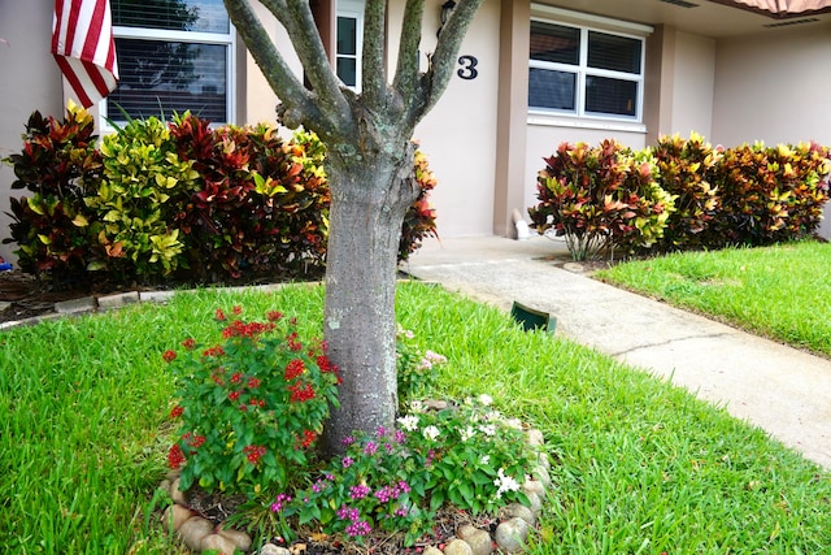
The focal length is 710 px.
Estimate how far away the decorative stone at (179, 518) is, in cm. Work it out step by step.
Endpoints: (163, 528), (185, 507)
True size ≈ 10.0 cm
Apparent size = √((185 - 163)² + (528 - 507)²) = 30 px
Distance from the camera = focal length × true size / apparent size = 710 × 10.0 / 30 = 236.7 cm
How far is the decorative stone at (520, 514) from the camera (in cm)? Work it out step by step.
Endpoints: (504, 508), (535, 518)
True size ≈ 11.6 cm
Apparent size = √((535 - 504)² + (518 - 508)²) = 33 px
Distance from the camera = focal length × true size / apparent size = 710 × 11.6 / 33 = 249.6 cm
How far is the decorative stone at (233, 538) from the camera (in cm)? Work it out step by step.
Endpoints: (222, 529), (248, 551)
True size ≈ 11.2 cm
Apparent size = √((248 - 222)² + (551 - 529)²) = 34 px
Distance from the camera = focal length × true size / apparent size = 710 × 11.2 / 34 = 233.9 cm
